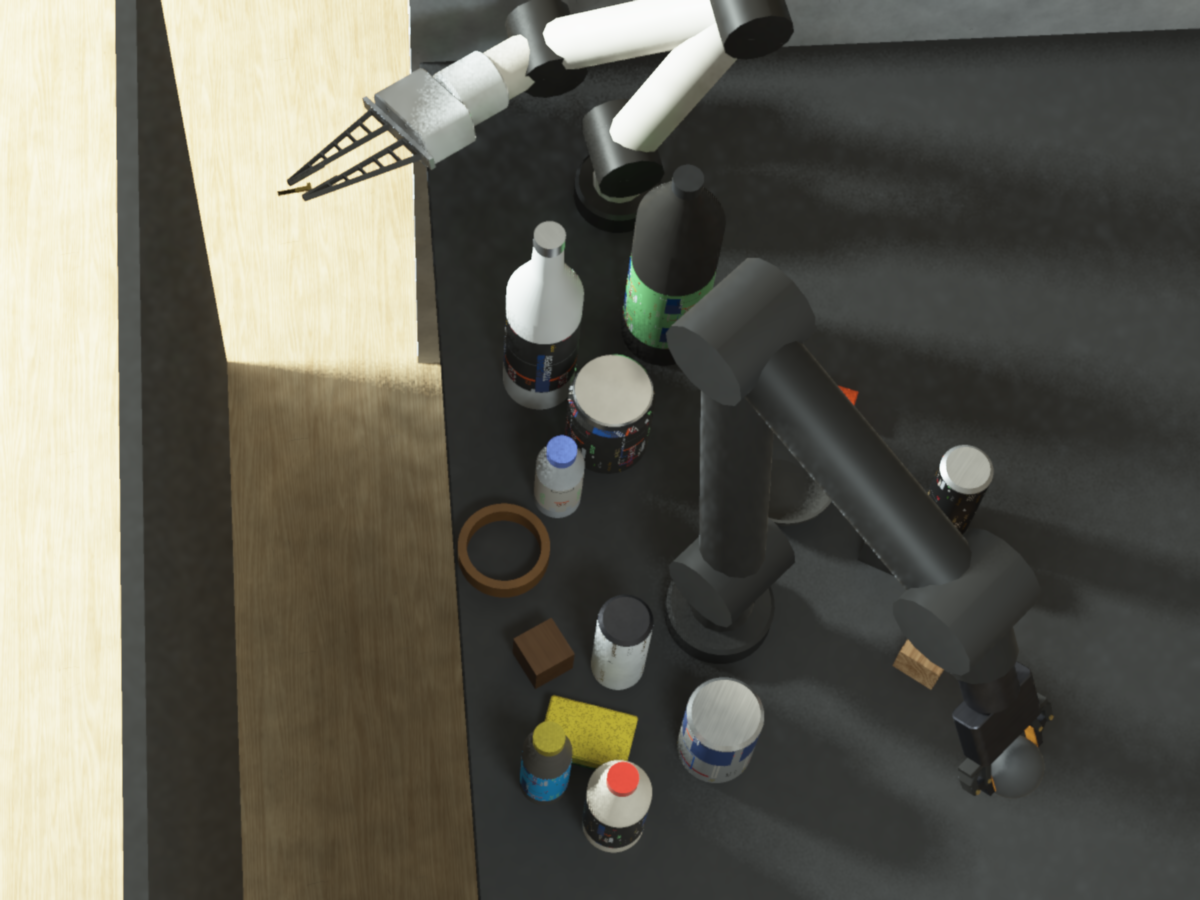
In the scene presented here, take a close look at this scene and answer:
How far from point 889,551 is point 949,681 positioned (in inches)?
19.94

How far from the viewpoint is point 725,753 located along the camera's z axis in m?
2.284

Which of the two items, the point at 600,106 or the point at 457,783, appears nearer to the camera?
the point at 600,106

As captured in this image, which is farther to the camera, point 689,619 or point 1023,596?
point 689,619

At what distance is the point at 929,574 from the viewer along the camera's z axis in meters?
1.960

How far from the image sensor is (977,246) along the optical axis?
2.647 m

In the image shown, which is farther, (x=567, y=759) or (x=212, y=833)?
(x=212, y=833)

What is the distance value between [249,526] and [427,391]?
0.314 metres

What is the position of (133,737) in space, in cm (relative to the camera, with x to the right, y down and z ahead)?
(-38.4, 23.7, 198.9)

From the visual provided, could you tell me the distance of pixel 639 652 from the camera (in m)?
2.319

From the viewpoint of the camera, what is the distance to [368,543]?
10.718 ft

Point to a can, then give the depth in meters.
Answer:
(961, 484), 2.378 meters

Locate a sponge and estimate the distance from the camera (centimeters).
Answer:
(593, 731), 236.4 centimeters

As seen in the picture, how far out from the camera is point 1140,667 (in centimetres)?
245.2

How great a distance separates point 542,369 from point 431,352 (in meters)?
0.927

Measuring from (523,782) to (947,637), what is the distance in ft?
1.776

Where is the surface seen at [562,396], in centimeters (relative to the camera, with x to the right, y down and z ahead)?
(-3.9, -5.6, 252.7)

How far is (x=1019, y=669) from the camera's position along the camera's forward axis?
208.6 centimetres

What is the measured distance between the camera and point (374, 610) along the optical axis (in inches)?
127.05
